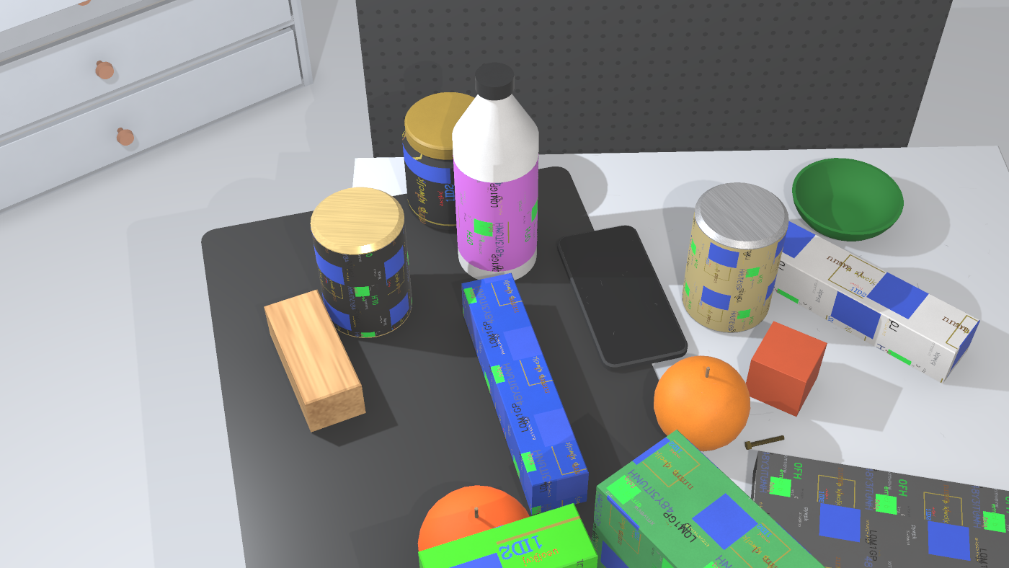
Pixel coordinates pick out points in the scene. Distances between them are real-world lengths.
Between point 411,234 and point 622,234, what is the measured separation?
0.19 m

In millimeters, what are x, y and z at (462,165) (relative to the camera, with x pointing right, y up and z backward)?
(-34, 95, -1002)

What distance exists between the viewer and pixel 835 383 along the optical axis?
1.02 m

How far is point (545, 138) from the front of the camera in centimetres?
147.9

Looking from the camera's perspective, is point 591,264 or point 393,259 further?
point 591,264

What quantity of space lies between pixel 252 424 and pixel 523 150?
11.96 inches

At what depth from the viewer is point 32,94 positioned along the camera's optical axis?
1.92 m

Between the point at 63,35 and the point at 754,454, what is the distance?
53.76 inches

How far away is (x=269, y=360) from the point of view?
3.392 ft

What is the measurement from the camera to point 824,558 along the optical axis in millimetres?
877

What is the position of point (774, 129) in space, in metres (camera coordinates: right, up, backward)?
(0.317, 0.182, -1.476)

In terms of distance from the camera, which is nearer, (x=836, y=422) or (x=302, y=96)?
(x=836, y=422)

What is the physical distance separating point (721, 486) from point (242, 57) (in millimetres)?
1601

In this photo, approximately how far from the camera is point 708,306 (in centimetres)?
103.2

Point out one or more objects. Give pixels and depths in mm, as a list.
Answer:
- box [873,304]: 1018 mm
- can [362,261]: 975 mm

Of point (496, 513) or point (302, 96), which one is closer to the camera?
point (496, 513)

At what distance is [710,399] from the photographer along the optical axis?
925mm

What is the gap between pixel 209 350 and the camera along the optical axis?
6.060 ft
